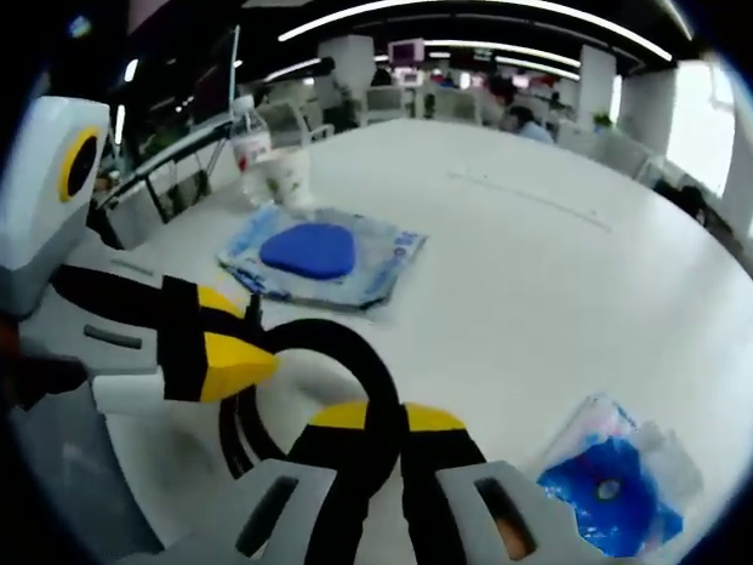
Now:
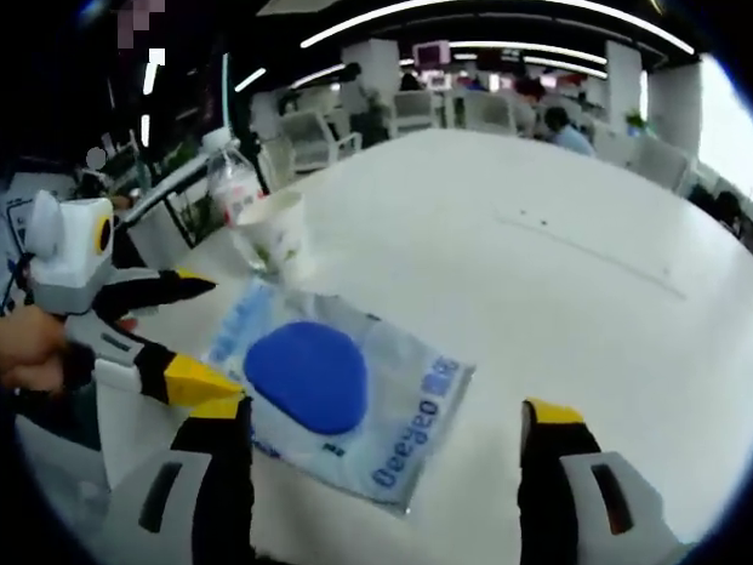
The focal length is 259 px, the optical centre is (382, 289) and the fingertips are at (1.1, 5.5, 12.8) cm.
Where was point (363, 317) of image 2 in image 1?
[351, 216]
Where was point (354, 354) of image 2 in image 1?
[346, 235]
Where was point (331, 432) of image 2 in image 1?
[329, 276]
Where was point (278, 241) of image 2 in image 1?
[286, 176]
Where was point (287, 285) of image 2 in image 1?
[290, 208]
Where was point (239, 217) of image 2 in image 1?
[257, 158]
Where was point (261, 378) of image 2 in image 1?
[274, 257]
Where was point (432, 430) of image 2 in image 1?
[403, 260]
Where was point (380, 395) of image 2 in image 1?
[364, 254]
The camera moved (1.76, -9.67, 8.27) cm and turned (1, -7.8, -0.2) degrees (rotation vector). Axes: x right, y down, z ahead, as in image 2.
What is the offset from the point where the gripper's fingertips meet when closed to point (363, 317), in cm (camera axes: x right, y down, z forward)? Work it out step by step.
Same point in image 1: (351, 216)
Lens distortion: small
Corrected for the turn = (351, 216) rotated by (-1, 7.8, 0.2) degrees = (387, 221)
Shift in y = 221 - 317 = -96 px
Pixels from centre = 221 - 289 = -68 px
Depth = (focal length · move down - pixels from centre · move ahead) / shift = (259 · (-9.67) - (-68) · 8.27) / (-96) = (-2504.53 - (-562.36)) / (-96) = -1942.17 / (-96) = 20.2 cm
Right of the camera = (x - centre x) · depth / focal length = (363 - 382) · 20.2 / 259 = -1.5 cm
Down from the camera = (y - centre y) · depth / focal length = (317 - 289) · 20.2 / 259 = 2.2 cm
From the fingertips = (right, down, depth) - fingertips = (-1.5, 2.2, 20.2) - (1.1, 5.5, 12.8) = (-2.6, -3.3, 7.4) cm
Between the fingers? no
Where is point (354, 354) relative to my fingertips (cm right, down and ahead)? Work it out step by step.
Same point in image 1: (346, 235)
Lens distortion: small
Corrected for the turn = (346, 235) rotated by (-1, 7.8, 0.2) degrees = (382, 240)
Shift in y = 240 - 354 = -114 px
Pixels from centre = 240 - 289 = -49 px
Depth = (focal length · move down - pixels from centre · move ahead) / shift = (259 · (-9.67) - (-49) · 8.27) / (-114) = (-2504.53 - (-405.23)) / (-114) = -2099.3 / (-114) = 18.4 cm
Right of the camera ≈ -2.1 cm
Down from the camera ≈ 4.8 cm
From the fingertips = (right, down, depth) - fingertips = (-2.1, 4.8, 18.4) - (1.1, 5.5, 12.8) = (-3.2, -0.7, 5.6) cm
Between the fingers? no
